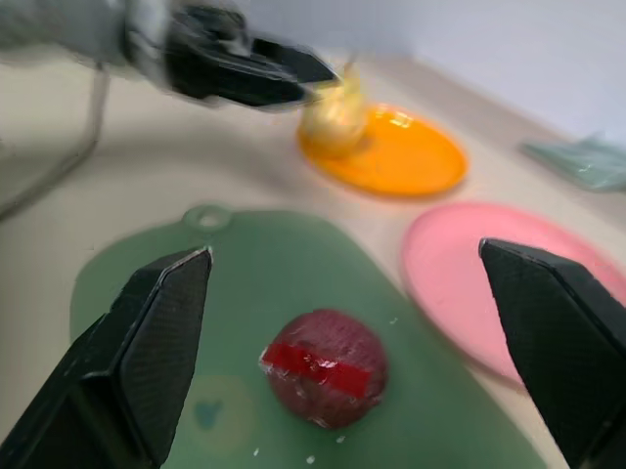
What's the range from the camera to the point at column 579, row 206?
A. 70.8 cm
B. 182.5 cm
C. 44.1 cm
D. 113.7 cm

C.

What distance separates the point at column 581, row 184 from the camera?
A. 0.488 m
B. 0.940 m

A.

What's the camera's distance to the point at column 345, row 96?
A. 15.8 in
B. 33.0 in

A.

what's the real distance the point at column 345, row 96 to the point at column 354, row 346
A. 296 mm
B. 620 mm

A.

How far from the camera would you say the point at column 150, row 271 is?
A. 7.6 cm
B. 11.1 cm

A.

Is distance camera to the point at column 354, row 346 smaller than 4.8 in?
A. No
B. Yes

A.

